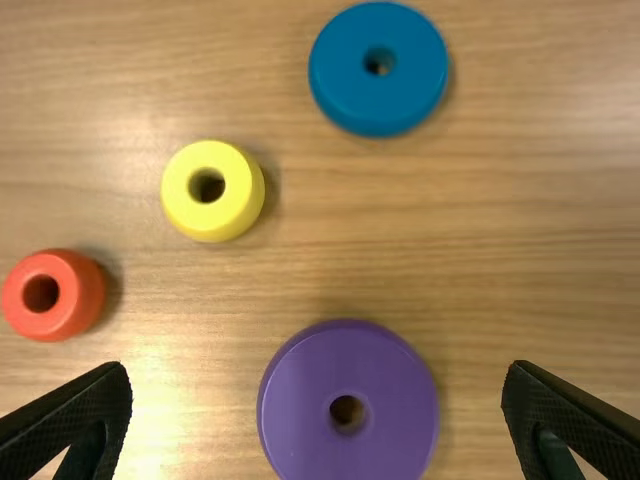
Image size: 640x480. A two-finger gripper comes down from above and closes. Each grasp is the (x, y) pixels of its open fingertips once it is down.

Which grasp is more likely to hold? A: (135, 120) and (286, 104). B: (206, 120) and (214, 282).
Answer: B

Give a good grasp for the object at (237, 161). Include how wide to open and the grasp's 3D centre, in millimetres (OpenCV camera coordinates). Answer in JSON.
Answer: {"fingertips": [[171, 249], [268, 145]], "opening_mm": 71, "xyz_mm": [-46, -22, 192]}

